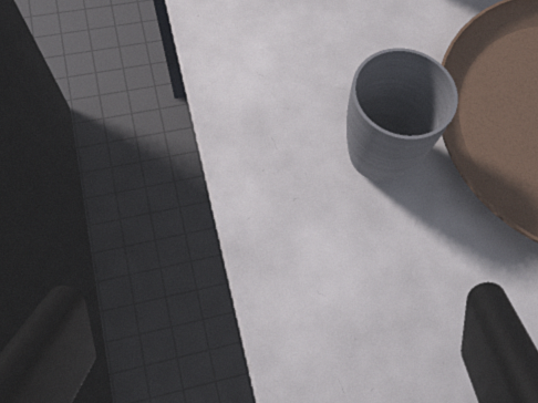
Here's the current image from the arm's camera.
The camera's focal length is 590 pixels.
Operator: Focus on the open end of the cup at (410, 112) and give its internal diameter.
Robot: Around 6.2 cm
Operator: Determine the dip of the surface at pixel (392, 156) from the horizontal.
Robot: Around 86°
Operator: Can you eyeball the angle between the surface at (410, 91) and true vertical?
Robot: Around 6°
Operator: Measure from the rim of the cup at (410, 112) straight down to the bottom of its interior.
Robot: Around 7.6 cm
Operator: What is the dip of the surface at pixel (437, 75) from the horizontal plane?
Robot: Around 88°
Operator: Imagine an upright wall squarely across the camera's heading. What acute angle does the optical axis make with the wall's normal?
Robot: Around 66°
